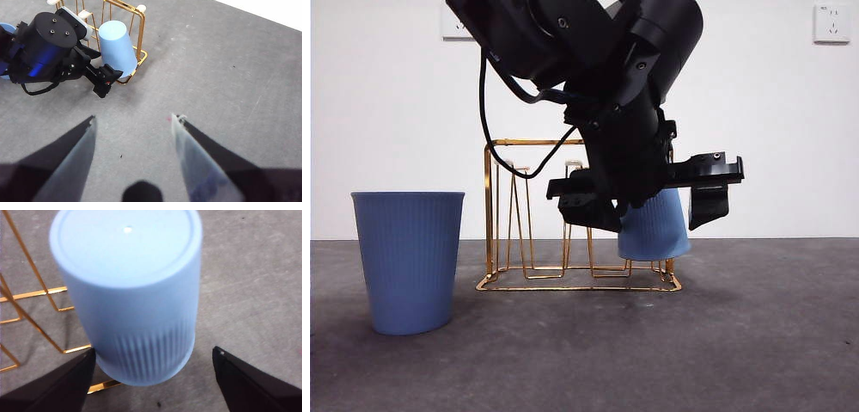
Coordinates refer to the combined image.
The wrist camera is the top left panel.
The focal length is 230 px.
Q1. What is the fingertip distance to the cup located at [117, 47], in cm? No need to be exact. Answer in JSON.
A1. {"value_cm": 34}

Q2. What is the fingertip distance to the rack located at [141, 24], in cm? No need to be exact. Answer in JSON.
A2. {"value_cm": 38}

